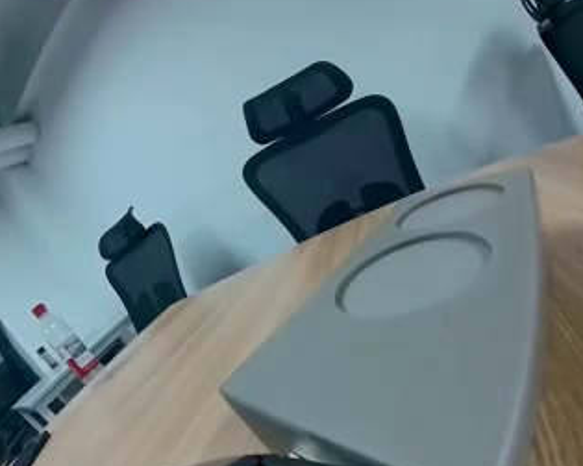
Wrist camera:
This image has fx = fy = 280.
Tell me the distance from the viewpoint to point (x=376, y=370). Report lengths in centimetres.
8.2 centimetres
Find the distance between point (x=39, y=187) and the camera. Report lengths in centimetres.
197.1 centimetres
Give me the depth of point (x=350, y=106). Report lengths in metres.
0.932 metres
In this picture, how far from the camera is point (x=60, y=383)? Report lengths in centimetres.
105.8 centimetres
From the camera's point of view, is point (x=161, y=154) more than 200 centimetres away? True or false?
false
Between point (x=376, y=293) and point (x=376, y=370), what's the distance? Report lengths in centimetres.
5.5 centimetres
